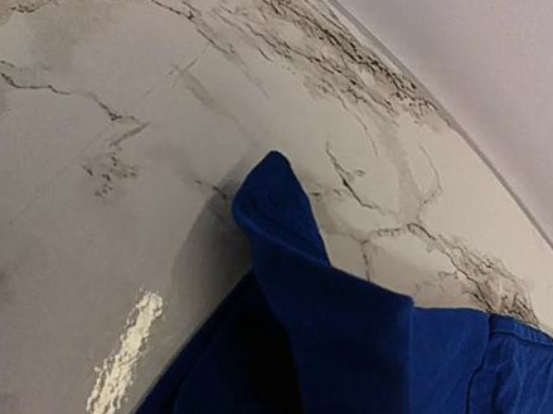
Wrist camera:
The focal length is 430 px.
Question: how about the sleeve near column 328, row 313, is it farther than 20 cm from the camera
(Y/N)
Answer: N.

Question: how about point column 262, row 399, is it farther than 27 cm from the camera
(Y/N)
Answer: N.

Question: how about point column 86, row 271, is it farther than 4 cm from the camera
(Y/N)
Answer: Y.

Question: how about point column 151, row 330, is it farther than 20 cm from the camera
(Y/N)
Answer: N.

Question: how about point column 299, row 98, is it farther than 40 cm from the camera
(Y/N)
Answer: N.

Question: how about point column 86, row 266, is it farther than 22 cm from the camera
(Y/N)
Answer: N.

